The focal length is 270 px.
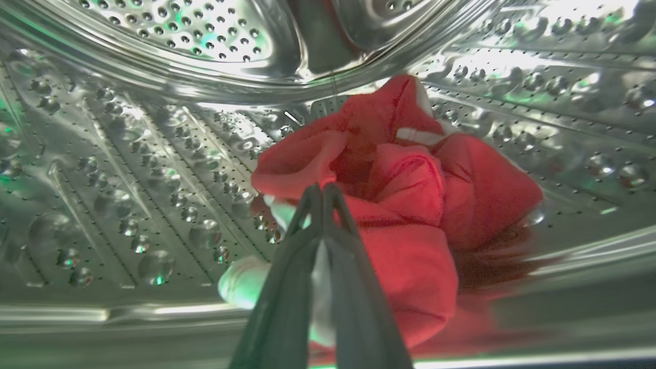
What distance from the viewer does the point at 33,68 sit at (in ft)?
0.76

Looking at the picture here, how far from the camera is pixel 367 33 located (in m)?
0.32

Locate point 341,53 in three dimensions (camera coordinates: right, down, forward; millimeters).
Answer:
(17, -164, 336)

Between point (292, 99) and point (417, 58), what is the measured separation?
0.16 m

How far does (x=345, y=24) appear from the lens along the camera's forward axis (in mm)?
306

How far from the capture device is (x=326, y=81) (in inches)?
13.90

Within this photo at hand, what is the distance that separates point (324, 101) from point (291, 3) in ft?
0.37

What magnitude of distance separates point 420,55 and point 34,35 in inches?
15.35

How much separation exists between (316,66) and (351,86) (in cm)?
5.3

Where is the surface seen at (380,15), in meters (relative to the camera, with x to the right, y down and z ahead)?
(0.059, -0.190, 0.299)

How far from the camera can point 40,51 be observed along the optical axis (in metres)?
0.23

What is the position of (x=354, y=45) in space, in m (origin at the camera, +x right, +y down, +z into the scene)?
(0.032, -0.170, 0.329)

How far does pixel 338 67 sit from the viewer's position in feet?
1.15

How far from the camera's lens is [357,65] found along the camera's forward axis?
0.35m

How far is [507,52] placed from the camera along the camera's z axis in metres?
0.26

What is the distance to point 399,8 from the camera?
0.29 metres
